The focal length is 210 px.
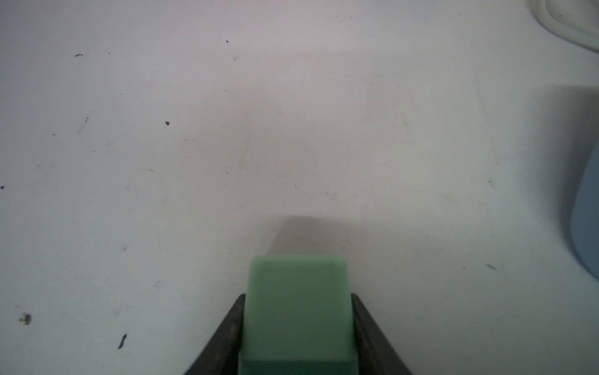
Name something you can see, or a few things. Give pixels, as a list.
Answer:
- light green plug (296, 324)
- blue square socket (586, 227)

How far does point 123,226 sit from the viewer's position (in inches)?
4.55

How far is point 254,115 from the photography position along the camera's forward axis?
140 millimetres

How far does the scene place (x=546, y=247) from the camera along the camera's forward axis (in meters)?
0.102

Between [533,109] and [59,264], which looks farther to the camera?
[533,109]

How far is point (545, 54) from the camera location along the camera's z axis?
0.486 ft

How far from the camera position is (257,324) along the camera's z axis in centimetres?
7.4

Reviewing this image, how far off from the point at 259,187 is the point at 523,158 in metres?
0.151

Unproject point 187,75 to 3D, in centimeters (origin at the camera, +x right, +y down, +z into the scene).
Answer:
(-8.3, -7.6, 15.8)

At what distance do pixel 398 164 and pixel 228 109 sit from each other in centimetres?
11.4

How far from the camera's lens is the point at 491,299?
96 millimetres

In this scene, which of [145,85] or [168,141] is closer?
[168,141]

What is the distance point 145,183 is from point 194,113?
0.172 feet

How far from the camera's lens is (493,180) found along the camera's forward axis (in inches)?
4.53

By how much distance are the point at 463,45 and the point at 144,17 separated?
0.268m

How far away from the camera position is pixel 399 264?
0.103m

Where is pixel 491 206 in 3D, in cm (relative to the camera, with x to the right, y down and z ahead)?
(10.1, 1.1, 11.0)

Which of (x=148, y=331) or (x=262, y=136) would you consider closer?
(x=148, y=331)
